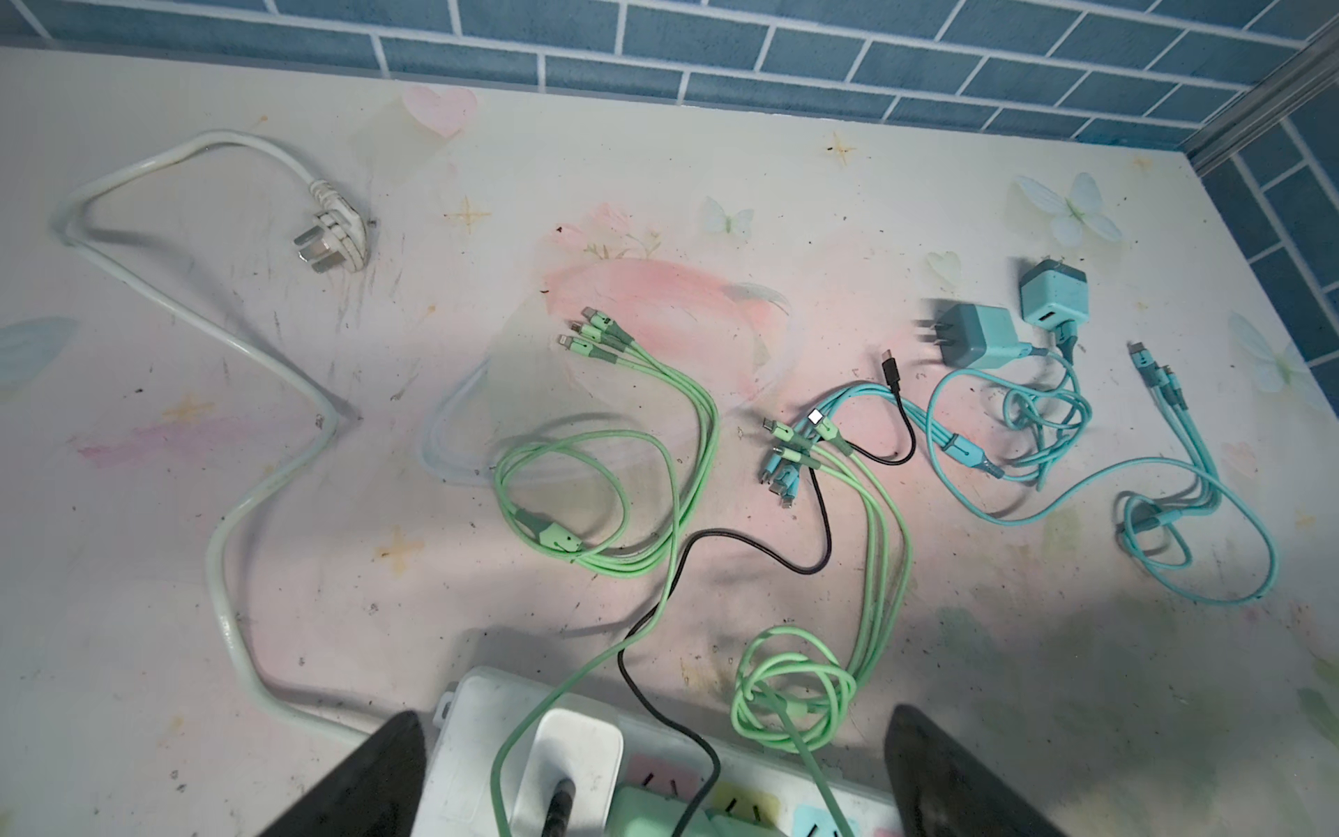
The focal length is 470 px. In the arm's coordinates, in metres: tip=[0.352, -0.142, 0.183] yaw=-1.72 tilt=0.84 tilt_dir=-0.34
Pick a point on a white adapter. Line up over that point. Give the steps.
White adapter: at (572, 754)
Where the gripper would land: (579, 677)
Error right in the image ≈ -0.007 m
Error up in the image ≈ -0.019 m
Image right, in the arm's axes = (cos(yaw), sin(yaw)) = (cos(-1.72), sin(-1.72)) = (-0.149, -0.989)
Image up, in the arm's axes = (-sin(yaw), cos(yaw)) = (0.989, -0.149)
Move = error right × image right + error up × image up = -0.007 × (-0.149, -0.989) + (-0.019) × (0.989, -0.149) = (-0.018, 0.010) m
Goal = tip + move = (0.352, -0.142) + (-0.018, 0.010) = (0.334, -0.132) m
Distance to move = √((-0.018)² + 0.010²) = 0.021 m
Lined up before moving (within 0.02 m)? 0.021 ≥ 0.02, so no
